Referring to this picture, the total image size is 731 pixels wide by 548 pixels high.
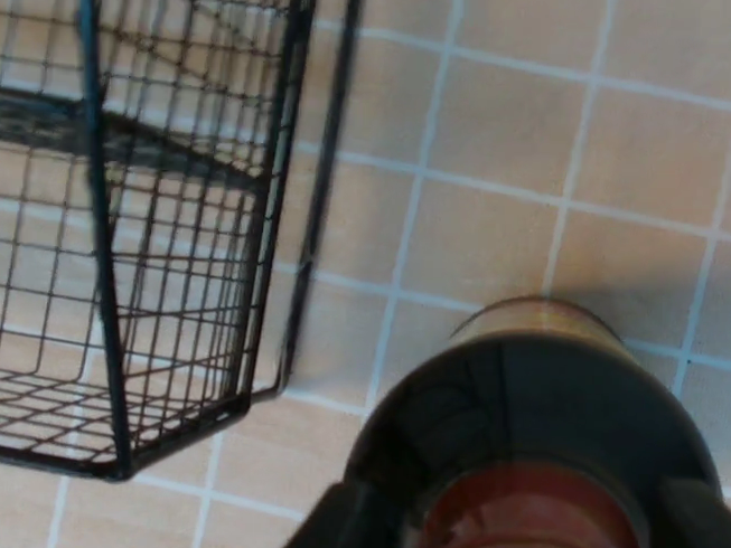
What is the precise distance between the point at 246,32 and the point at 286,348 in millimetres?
103

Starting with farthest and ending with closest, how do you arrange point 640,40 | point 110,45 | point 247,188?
point 110,45 → point 640,40 → point 247,188

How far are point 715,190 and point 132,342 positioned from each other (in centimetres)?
19.4

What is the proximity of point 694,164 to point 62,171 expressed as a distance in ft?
0.675

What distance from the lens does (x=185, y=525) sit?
1.131 ft

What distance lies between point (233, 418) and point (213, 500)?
0.208 feet

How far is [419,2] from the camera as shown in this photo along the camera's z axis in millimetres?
329

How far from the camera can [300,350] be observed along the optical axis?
337mm

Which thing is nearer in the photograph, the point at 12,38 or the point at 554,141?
the point at 554,141

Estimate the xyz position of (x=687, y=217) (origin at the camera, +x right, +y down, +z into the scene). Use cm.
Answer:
(10.2, -1.8, 31.4)

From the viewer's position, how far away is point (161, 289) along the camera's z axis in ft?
1.113

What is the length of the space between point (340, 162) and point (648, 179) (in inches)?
3.92

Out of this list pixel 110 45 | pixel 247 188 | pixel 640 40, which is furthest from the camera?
pixel 110 45

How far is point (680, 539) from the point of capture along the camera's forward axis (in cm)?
9.6

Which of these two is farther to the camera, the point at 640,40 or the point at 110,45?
the point at 110,45

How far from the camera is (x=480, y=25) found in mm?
326

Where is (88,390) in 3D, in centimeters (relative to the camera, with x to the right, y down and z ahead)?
(-9.1, 3.9, 35.1)

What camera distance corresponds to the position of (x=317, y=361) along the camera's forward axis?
1.102 ft

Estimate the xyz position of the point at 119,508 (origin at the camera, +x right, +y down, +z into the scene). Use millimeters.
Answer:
(-81, 78, 349)

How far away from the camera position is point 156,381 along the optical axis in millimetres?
345

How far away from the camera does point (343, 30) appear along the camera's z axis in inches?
13.10
